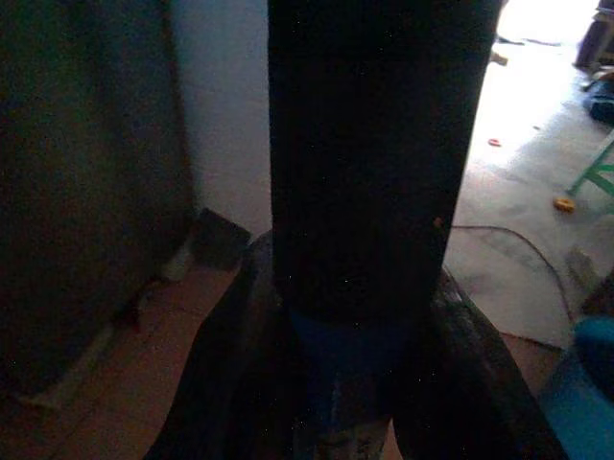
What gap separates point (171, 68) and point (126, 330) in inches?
25.31

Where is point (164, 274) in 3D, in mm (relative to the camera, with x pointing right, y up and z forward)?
(-381, -131, 1044)

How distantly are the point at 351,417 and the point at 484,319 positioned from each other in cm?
3.0

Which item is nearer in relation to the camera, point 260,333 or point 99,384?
point 260,333

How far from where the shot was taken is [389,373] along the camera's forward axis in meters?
0.068

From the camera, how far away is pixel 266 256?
0.073 meters

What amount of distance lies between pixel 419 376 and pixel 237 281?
0.035 m

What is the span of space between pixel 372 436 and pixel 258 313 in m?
0.039

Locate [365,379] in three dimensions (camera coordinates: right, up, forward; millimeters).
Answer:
(10, -26, 67)

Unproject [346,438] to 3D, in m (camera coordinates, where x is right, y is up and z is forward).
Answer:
(0.008, -0.041, 0.075)

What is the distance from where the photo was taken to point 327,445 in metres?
0.076

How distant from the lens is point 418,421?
0.207ft

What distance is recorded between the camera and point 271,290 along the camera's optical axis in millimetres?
65

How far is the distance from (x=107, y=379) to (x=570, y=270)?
4.491ft

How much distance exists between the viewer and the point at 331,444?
0.249 ft

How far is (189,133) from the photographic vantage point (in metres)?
1.036

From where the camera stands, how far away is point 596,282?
45.32 inches

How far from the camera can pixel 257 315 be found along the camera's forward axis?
6.2 cm

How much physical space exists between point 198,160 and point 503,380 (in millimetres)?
1090

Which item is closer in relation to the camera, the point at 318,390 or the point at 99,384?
the point at 318,390
